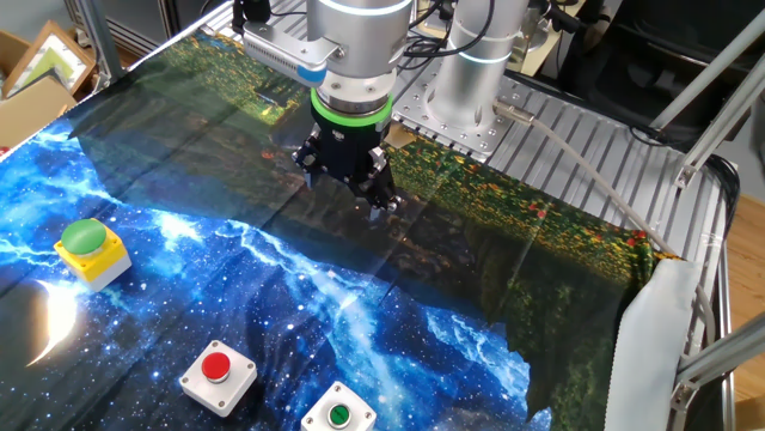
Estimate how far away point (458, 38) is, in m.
1.016
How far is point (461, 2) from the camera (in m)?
0.978
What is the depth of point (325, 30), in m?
0.495
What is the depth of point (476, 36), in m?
0.984
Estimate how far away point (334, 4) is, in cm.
47.8
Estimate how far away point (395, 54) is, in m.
0.527
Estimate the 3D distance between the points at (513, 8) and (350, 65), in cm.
54.0
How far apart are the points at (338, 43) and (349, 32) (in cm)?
1.7
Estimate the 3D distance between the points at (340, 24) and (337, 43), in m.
0.021
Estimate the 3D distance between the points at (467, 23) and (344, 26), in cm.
55.9
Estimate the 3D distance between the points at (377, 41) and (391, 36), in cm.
1.5
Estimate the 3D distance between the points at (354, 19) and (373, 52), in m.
0.040
